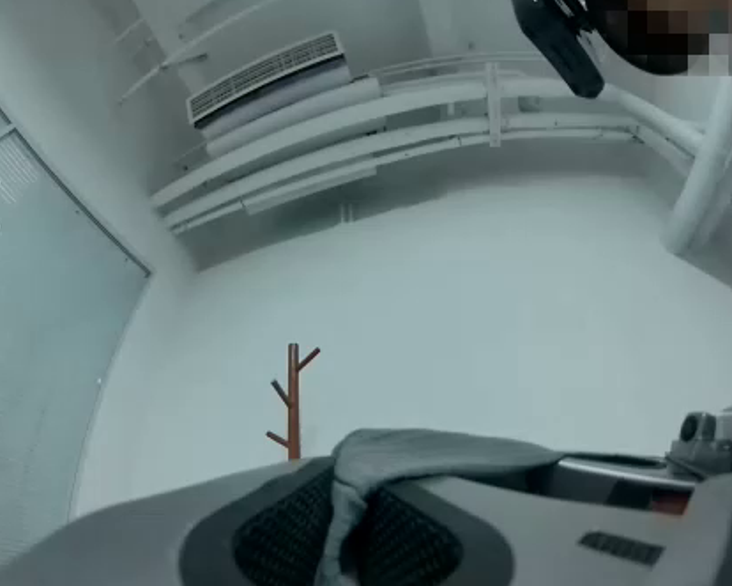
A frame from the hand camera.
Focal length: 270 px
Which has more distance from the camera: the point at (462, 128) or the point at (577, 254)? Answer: the point at (462, 128)
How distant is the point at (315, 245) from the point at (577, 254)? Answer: approx. 114.8 centimetres
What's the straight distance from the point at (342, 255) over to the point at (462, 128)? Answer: approx. 80.5 centimetres
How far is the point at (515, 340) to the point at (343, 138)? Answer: approx. 108.2 centimetres
